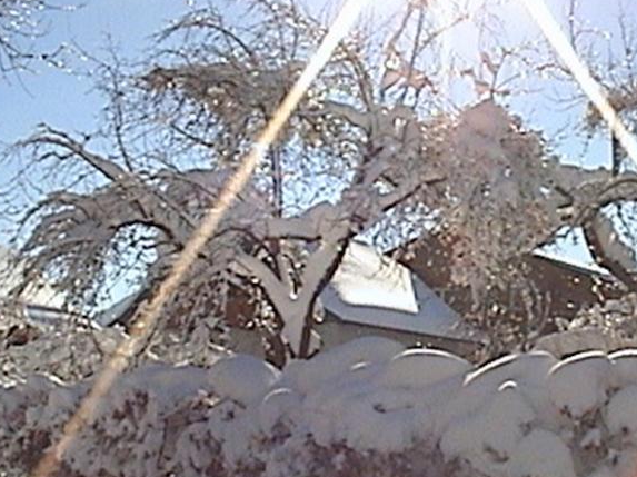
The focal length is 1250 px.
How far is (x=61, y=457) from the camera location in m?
11.7

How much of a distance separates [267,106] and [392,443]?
652 centimetres

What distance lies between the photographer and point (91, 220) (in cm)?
1433

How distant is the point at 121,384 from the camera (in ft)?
37.3

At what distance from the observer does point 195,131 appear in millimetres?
14838

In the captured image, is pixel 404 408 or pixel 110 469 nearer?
pixel 404 408

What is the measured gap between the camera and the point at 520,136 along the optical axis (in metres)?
13.7

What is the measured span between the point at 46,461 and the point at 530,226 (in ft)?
18.7

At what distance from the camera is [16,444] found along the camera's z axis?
502 inches

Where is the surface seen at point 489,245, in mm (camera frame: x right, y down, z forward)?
(1873, 73, 13641)

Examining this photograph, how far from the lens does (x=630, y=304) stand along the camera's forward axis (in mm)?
17063

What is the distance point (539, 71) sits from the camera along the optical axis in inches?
634

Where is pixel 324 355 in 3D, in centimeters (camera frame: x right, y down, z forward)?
(5, 99, 1054)

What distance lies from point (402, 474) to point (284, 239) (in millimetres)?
6062

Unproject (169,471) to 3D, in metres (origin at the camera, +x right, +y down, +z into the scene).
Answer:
(-1.29, 2.02, 10.81)

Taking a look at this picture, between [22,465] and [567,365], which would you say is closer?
[567,365]

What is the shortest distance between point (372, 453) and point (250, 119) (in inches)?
254

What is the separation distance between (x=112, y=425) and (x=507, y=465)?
14.0ft

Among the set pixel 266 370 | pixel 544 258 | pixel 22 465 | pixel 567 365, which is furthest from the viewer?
pixel 544 258

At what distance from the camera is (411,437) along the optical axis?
8963 mm

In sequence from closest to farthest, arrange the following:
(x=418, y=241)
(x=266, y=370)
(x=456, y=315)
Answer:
(x=266, y=370) → (x=418, y=241) → (x=456, y=315)

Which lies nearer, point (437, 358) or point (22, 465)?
point (437, 358)

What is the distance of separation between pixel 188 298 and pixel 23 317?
326 centimetres
